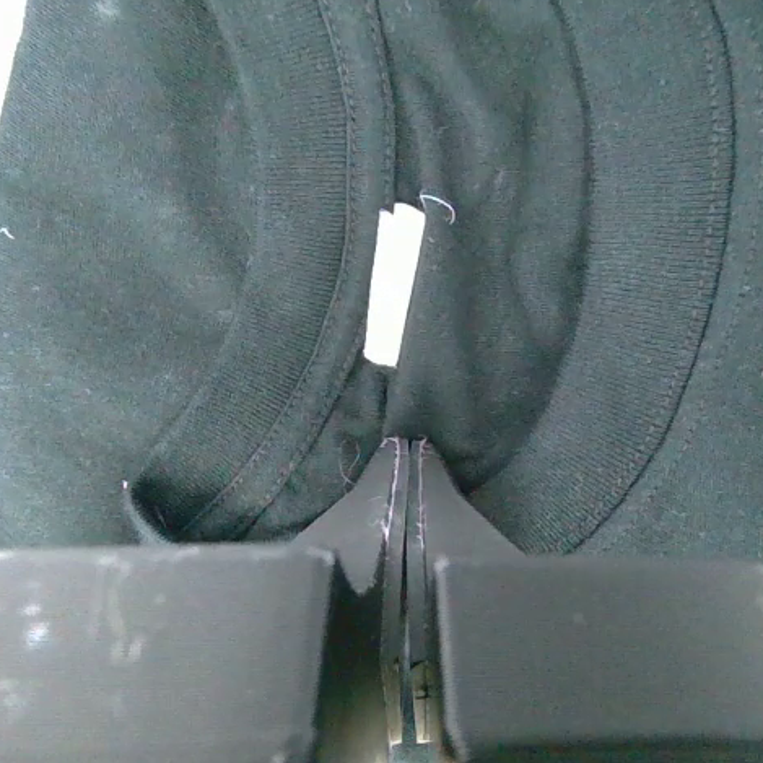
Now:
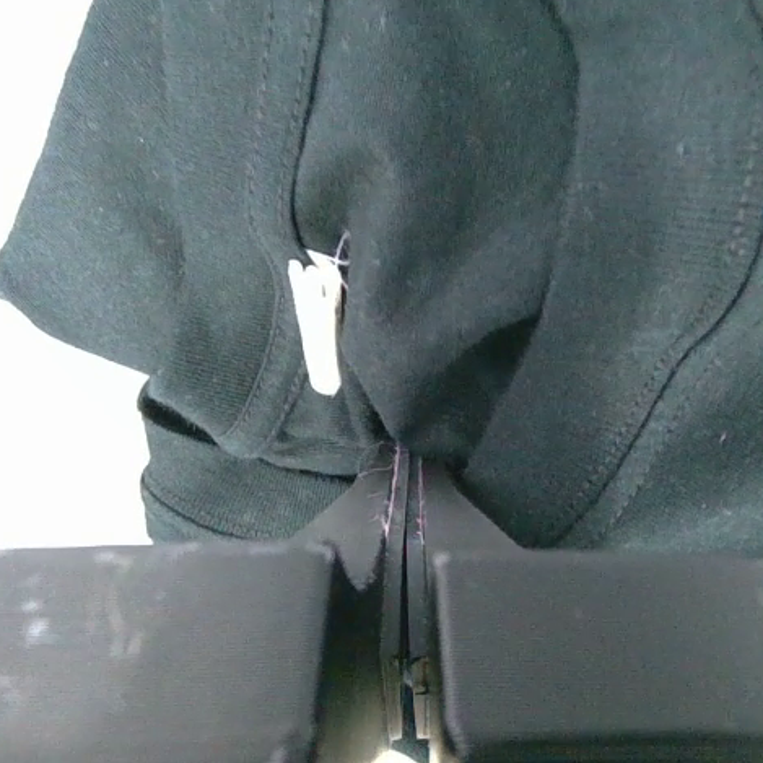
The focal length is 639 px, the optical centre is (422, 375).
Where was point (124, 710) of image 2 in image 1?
on the gripper
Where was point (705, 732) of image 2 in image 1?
on the gripper
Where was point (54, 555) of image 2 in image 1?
on the gripper
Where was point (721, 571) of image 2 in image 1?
on the gripper
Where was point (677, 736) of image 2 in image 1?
on the gripper
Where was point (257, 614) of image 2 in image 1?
on the gripper
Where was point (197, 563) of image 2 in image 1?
on the gripper
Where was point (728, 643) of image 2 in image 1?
on the gripper
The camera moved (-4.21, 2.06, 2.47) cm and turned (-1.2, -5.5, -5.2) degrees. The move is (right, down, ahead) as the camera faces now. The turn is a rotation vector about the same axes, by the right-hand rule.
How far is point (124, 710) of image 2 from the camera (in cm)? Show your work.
Match in image 1: it moves with the camera, so can't triangulate
Depth by eye ≈ 3.0 cm
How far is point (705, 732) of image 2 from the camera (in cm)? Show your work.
Match in image 1: it moves with the camera, so can't triangulate
Depth by eye ≈ 3.0 cm
